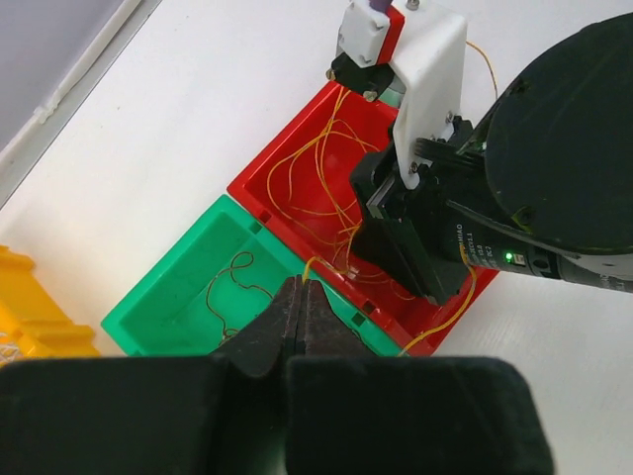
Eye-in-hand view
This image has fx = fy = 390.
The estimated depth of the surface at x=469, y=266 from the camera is 21.3 centimeters.
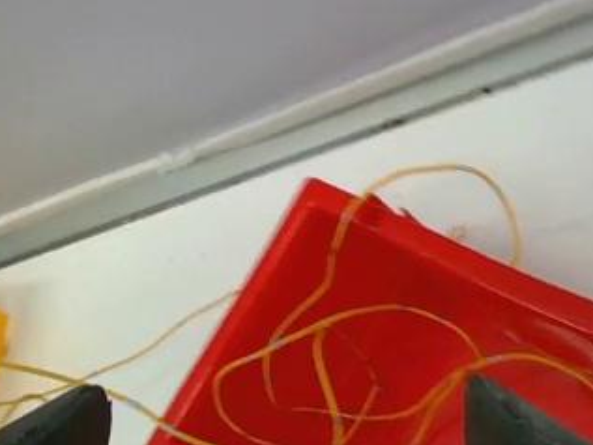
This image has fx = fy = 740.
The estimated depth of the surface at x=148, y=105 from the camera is 43.1 centimeters.
